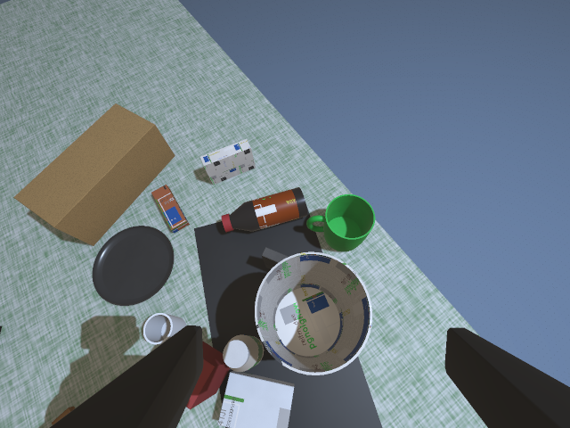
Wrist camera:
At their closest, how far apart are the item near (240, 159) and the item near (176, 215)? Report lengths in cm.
7 cm.
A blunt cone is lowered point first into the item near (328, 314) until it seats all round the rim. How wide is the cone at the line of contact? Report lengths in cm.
12 cm.
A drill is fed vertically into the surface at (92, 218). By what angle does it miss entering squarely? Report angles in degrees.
90 degrees.
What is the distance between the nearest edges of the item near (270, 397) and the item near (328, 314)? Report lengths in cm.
4 cm.
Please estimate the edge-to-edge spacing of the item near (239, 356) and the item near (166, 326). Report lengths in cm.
8 cm.
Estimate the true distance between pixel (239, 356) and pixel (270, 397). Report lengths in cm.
10 cm.
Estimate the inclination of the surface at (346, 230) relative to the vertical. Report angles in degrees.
90 degrees.
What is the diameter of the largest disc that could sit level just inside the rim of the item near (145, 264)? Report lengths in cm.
14 cm.
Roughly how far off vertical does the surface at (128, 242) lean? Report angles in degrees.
90 degrees.
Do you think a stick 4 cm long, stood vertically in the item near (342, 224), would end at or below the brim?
Yes.
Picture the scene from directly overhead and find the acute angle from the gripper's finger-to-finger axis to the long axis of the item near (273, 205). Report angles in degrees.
17 degrees.
